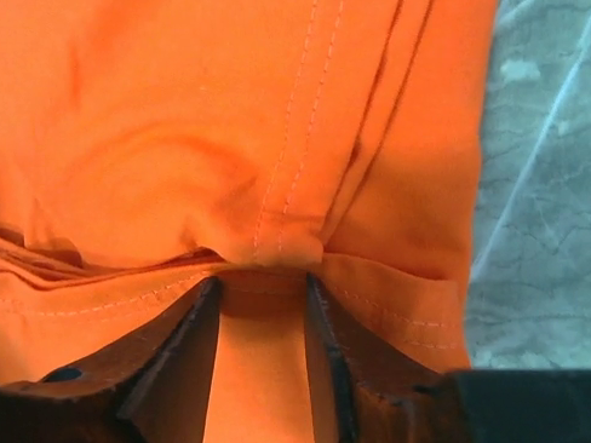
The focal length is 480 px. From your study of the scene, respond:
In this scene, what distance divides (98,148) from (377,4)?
0.088m

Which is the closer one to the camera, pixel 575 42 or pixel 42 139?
pixel 575 42

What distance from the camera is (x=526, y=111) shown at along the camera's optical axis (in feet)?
0.410

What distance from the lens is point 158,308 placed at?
154mm

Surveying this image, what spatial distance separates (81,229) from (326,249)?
0.078 m

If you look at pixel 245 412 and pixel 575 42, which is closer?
pixel 575 42

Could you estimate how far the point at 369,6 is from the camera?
11.6 cm

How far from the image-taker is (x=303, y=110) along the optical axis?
0.414 ft

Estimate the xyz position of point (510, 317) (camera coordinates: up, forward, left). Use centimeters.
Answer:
(-2.9, 14.5, -6.5)

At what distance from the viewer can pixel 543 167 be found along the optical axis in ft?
0.423

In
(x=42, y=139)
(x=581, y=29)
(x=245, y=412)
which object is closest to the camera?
(x=581, y=29)

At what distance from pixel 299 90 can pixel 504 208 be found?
6.6 cm

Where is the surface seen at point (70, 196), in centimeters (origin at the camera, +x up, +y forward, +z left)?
(0.8, 14.7, 7.1)

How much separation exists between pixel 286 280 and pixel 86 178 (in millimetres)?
69

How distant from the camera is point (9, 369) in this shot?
17.2cm

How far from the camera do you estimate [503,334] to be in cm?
14.8

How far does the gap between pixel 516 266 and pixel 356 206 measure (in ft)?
0.165

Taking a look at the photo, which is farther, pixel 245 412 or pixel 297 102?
pixel 245 412

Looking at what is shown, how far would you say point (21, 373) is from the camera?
17.2 cm

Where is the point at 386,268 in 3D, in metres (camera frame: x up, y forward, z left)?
(-0.013, 0.137, -0.026)

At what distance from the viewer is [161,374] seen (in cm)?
8.3

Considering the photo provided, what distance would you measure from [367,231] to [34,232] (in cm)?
11.0

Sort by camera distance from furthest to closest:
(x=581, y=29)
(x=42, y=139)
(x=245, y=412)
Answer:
(x=245, y=412), (x=42, y=139), (x=581, y=29)
